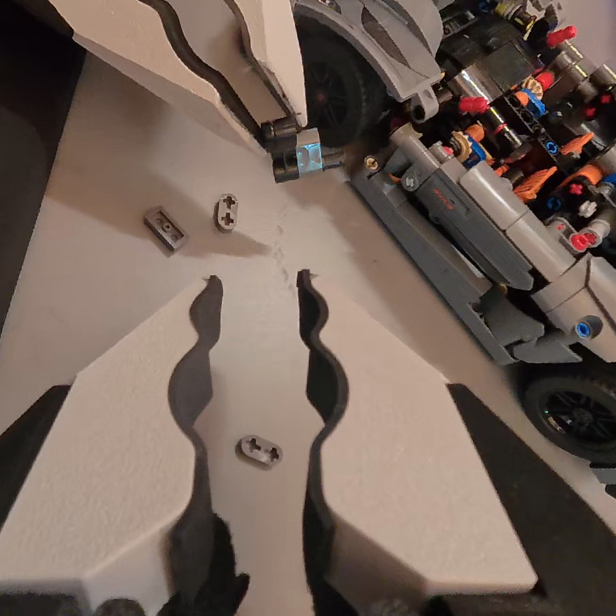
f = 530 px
**depth check: the grey lego car near (569, 192) vs the small grey link near (258, 451), which is farther**
The grey lego car.

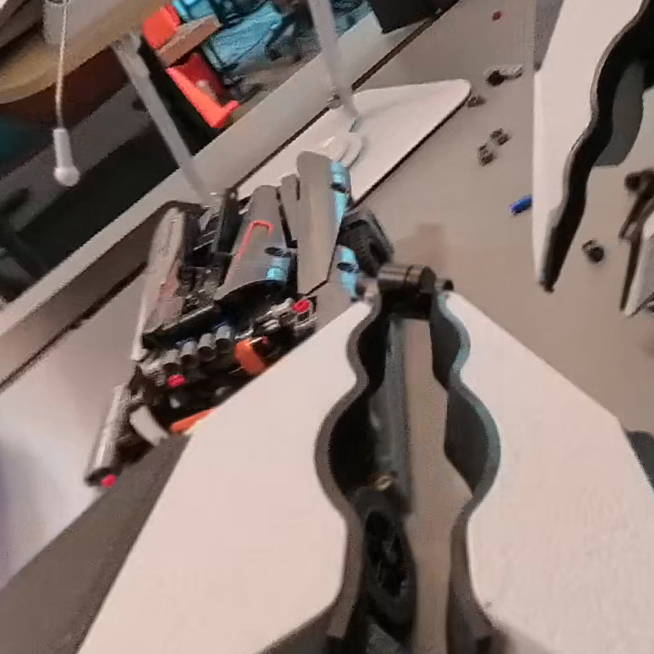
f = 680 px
**depth check: the spot at pixel (247, 305) vs the spot at pixel (218, 5), which is farther**
The spot at pixel (218, 5).

